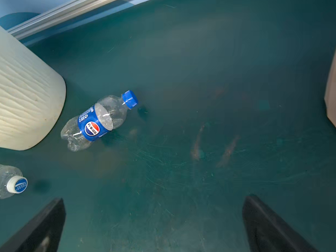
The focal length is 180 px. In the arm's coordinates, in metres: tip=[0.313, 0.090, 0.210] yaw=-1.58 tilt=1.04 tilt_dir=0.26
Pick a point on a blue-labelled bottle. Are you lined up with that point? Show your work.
Blue-labelled bottle: pixel (98, 121)
Going straight down, the gripper lands at: (208, 216)
Gap right in the picture: about -0.164 m
Gap up in the picture: about 0.139 m
Picture right, in the arm's axes = (cos(yaw), sin(yaw)) = (cos(-1.58), sin(-1.58)) = (-0.009, -1.000)
Picture up, in the arm's axes = (-sin(yaw), cos(yaw)) = (1.000, -0.009)
Move = gap right * picture right + gap up * picture up = -0.164 * (-0.009, -1.000) + 0.139 * (1.000, -0.009) = (0.140, 0.163) m
Goal = tip + move = (0.313, 0.090) + (0.140, 0.163) = (0.453, 0.253) m
Length of the move = sqrt(0.140^2 + 0.163^2) = 0.215 m
Lined up (within 0.02 m)? 0.215 >= 0.02, so no
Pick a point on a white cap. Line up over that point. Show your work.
White cap: pixel (17, 185)
Going straight down, the gripper lands at: (208, 216)
Gap right in the picture: about -0.371 m
Gap up in the picture: about 0.051 m
Picture right, in the arm's axes = (cos(yaw), sin(yaw)) = (cos(-1.58), sin(-1.58)) = (-0.009, -1.000)
Picture up, in the arm's axes = (-sin(yaw), cos(yaw)) = (1.000, -0.009)
Move = gap right * picture right + gap up * picture up = -0.371 * (-0.009, -1.000) + 0.051 * (1.000, -0.009) = (0.054, 0.371) m
Goal = tip + move = (0.313, 0.090) + (0.054, 0.371) = (0.367, 0.461) m
Length of the move = sqrt(0.054^2 + 0.371^2) = 0.375 m
Lined up already (within 0.02 m)? 0.375 >= 0.02, so no
